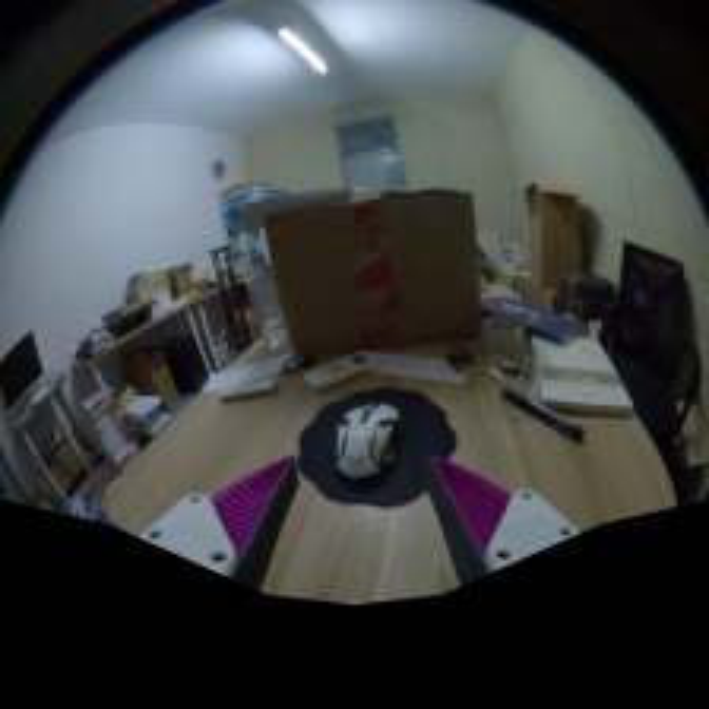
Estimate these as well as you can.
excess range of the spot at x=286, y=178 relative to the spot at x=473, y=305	2.908 meters
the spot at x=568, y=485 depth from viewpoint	0.200 meters
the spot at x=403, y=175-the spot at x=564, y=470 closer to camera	The spot at x=564, y=470
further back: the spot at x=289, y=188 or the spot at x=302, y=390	The spot at x=289, y=188
